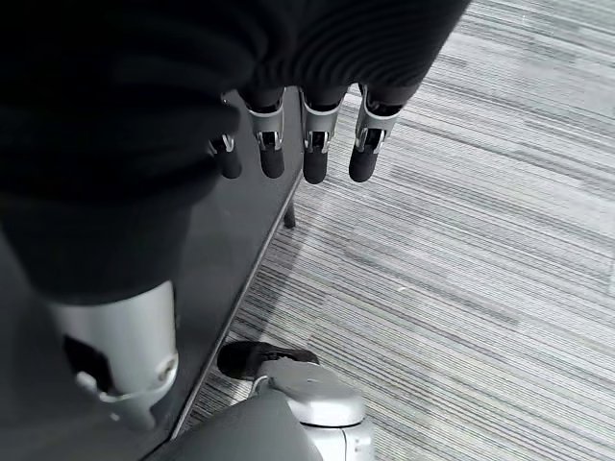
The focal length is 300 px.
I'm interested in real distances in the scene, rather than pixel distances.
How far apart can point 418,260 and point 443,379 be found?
210mm

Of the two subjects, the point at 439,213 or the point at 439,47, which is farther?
the point at 439,213

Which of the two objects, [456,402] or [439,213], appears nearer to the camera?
[456,402]

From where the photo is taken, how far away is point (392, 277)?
0.58 m

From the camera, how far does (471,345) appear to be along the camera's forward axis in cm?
53.0

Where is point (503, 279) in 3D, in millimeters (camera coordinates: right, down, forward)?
(382, 64, 555)

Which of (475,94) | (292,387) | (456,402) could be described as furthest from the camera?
(475,94)

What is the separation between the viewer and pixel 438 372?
52.5 cm

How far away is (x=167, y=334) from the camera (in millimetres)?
85

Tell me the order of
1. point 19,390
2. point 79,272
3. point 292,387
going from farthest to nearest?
point 292,387, point 19,390, point 79,272

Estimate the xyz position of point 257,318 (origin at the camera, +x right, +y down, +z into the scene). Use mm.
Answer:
(-69, 141, 580)

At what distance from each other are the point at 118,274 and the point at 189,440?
10.4cm

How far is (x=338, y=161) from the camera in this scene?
0.65m

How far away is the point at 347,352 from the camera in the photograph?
0.55 meters

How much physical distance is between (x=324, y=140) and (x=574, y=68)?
0.84 metres

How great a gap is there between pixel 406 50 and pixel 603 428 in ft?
2.35

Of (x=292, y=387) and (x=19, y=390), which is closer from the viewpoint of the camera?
(x=19, y=390)

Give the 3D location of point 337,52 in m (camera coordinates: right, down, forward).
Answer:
(0.009, -0.039, 0.062)

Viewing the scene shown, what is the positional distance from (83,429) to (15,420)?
2.29 inches

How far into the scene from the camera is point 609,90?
63.7 cm

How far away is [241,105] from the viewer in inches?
7.00

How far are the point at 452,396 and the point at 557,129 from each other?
577 millimetres

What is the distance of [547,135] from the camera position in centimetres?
62.3
